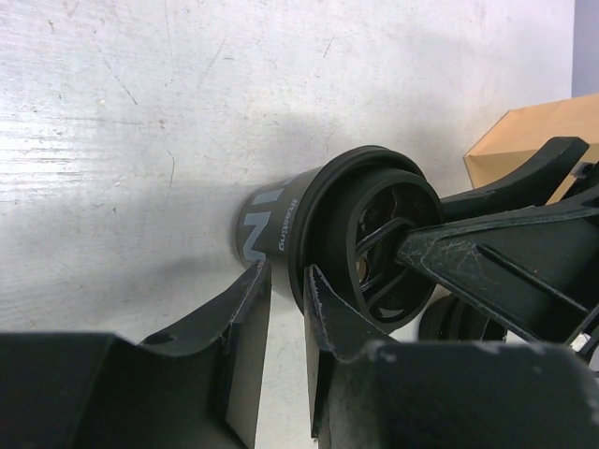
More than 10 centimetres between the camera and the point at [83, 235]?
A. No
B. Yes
B. Yes
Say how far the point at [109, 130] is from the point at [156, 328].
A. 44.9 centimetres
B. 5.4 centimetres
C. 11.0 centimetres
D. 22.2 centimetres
C. 11.0 centimetres
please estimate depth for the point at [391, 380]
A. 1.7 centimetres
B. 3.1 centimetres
B. 3.1 centimetres
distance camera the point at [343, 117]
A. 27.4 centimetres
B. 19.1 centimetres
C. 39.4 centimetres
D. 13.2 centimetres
A. 27.4 centimetres
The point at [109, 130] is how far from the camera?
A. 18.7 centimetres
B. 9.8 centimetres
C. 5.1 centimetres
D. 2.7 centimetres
A. 18.7 centimetres
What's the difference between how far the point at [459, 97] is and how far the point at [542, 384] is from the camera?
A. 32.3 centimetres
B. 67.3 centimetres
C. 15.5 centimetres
A. 32.3 centimetres
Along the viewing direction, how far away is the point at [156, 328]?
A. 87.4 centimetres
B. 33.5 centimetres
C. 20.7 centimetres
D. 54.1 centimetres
C. 20.7 centimetres
